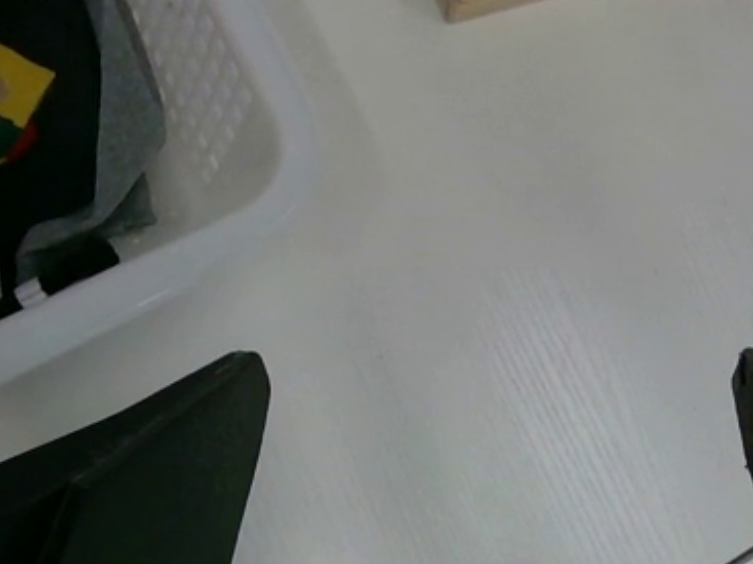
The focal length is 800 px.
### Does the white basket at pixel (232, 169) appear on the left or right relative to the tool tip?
Left.

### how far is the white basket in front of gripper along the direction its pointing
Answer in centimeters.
~15.4 cm.

